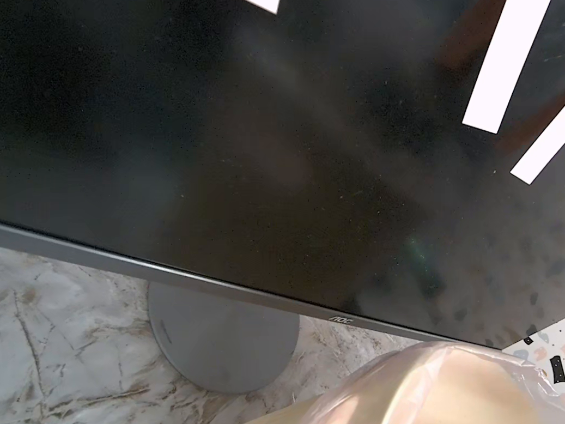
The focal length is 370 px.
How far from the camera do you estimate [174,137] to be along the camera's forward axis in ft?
0.564

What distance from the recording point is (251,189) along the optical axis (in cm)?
19.6

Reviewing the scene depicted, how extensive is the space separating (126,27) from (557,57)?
6.82 inches

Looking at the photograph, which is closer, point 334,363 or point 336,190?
point 336,190

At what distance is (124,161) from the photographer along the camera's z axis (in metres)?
0.179

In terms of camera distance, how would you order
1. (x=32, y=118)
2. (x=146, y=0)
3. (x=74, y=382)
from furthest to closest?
1. (x=74, y=382)
2. (x=32, y=118)
3. (x=146, y=0)

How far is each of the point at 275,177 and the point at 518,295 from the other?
0.285m

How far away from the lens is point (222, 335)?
0.433 meters

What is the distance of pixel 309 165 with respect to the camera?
0.188m

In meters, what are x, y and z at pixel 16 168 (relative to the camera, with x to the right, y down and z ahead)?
(-0.104, -0.014, 0.178)

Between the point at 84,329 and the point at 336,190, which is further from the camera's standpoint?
the point at 84,329

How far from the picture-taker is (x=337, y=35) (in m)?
0.145

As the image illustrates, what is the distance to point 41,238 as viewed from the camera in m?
0.203

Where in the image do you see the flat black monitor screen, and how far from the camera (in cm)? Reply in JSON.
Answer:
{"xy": [237, 120], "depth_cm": 16.9}

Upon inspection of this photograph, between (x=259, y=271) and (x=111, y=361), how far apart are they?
0.217 metres

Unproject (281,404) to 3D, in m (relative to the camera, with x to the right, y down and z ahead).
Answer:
(0.000, 0.226, 0.444)

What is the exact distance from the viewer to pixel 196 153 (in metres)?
0.178
